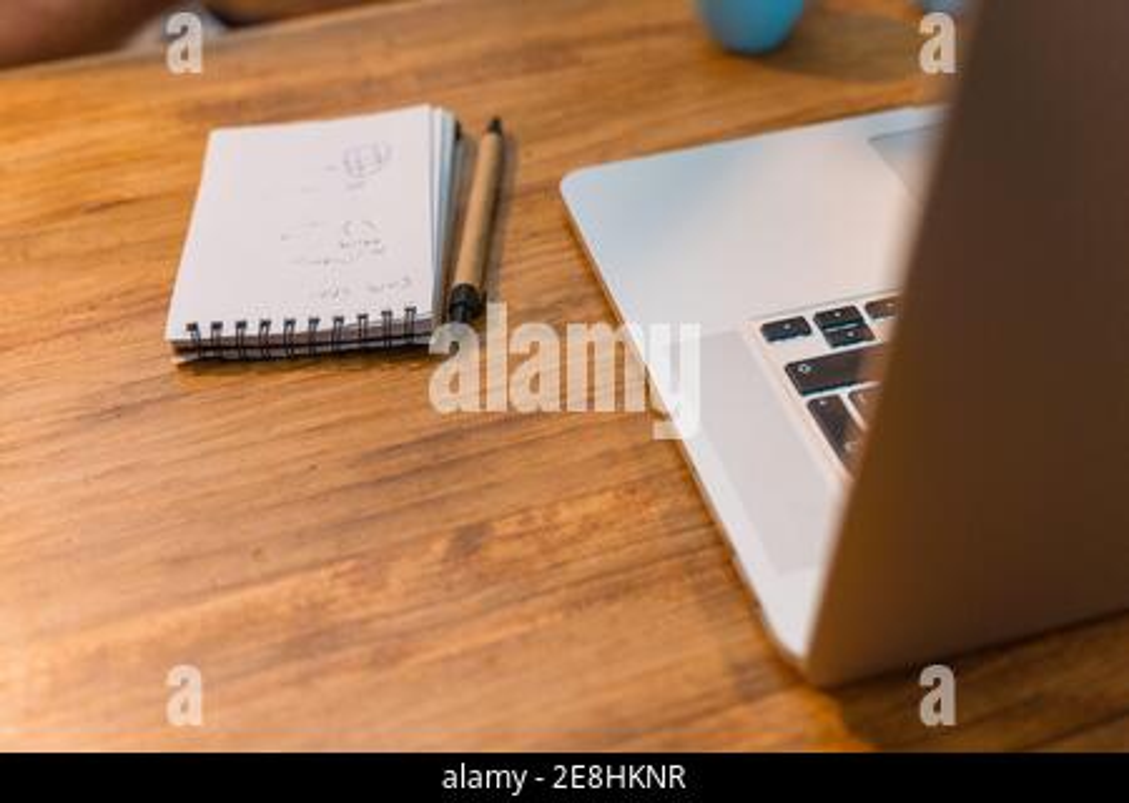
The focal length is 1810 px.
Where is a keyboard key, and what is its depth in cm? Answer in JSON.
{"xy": [834, 370], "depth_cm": 68.9}
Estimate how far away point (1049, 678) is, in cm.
62.0
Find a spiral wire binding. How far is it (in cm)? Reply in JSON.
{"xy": [312, 337], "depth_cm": 74.0}
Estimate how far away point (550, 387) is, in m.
0.724
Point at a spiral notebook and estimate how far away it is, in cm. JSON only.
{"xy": [317, 237], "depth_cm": 78.7}
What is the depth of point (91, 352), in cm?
75.4
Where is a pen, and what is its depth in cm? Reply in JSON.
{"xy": [477, 229], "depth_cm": 78.7}
